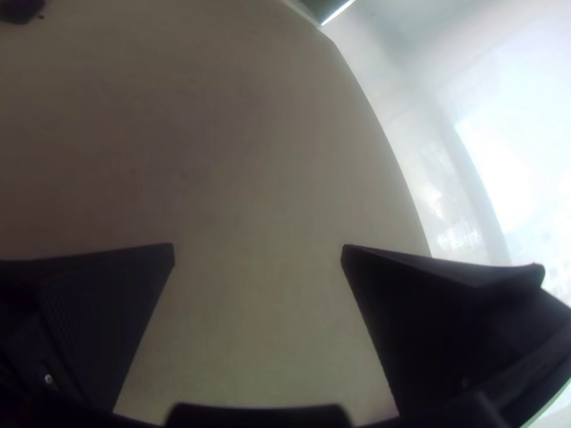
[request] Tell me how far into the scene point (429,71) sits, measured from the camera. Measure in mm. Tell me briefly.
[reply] The depth of point (429,71) is 721 millimetres.
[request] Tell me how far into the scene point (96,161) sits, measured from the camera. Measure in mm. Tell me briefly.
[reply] The depth of point (96,161) is 109 millimetres.
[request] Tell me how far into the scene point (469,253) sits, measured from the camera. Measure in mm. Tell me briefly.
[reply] The depth of point (469,253) is 624 millimetres.
